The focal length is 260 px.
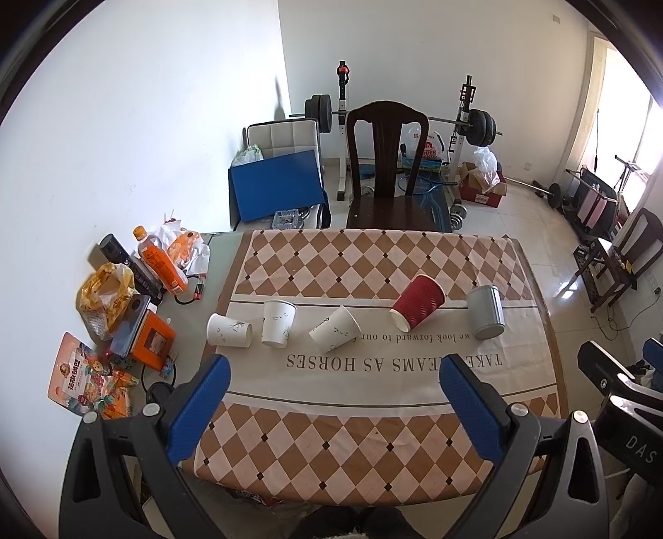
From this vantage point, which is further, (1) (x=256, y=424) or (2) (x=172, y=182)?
(2) (x=172, y=182)

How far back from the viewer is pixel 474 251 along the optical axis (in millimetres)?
682

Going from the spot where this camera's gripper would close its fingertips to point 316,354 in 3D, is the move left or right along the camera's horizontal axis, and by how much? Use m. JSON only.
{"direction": "left", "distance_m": 0.035}

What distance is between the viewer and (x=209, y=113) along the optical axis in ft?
2.684

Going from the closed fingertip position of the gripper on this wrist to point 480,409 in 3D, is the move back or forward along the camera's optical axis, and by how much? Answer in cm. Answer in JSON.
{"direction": "back", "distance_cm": 5.6}

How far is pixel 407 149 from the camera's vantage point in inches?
77.40

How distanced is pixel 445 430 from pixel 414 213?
115.1 centimetres

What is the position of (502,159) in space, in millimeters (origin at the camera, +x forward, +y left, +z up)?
(2059, -1827, 1315)

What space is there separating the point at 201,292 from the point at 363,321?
44.6 centimetres

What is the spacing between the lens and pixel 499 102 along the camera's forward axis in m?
1.572

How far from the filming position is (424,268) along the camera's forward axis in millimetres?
653

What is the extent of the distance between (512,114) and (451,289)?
2.427 m

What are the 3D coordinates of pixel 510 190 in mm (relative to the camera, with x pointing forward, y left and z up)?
(2172, -1952, 992)

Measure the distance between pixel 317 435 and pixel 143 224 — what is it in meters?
0.729

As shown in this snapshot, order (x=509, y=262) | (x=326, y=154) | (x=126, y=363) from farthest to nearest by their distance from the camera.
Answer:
(x=326, y=154) → (x=509, y=262) → (x=126, y=363)

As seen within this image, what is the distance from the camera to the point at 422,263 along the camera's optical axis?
666mm

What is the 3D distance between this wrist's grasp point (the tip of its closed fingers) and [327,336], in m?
0.375

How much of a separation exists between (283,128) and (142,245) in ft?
3.395

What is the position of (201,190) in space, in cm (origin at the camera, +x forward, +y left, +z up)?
(89.9, 54.1, 37.4)

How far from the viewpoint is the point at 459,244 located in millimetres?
702

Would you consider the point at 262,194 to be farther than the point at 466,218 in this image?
No

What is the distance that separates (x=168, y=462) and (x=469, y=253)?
0.790m

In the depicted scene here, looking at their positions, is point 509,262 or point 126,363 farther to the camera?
point 509,262

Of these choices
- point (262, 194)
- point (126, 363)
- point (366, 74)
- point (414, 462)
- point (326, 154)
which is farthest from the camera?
point (326, 154)

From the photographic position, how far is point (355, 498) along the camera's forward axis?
0.346 m

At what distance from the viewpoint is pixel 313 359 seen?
0.527m

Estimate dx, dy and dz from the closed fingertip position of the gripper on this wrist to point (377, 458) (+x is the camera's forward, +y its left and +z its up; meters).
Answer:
(0.264, -0.085, -0.302)
